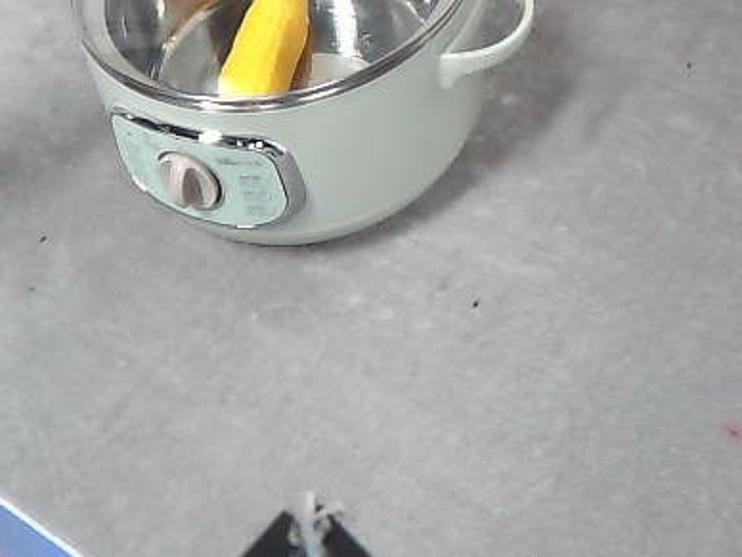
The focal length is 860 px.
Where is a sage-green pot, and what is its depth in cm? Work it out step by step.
Location: (337, 146)
Edge pixels: (92, 77), (480, 77)
Size in the image = 480 - 92 = 388 px
Physical size ≈ 22.1 cm
Distance = focal length × physical size / size in the image = 860 × 22.1 / 388 = 49.0 cm
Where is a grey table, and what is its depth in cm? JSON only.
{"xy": [605, 389], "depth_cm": 48.6}
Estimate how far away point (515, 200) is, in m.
0.555
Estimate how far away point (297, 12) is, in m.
0.555
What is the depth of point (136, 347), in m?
0.541
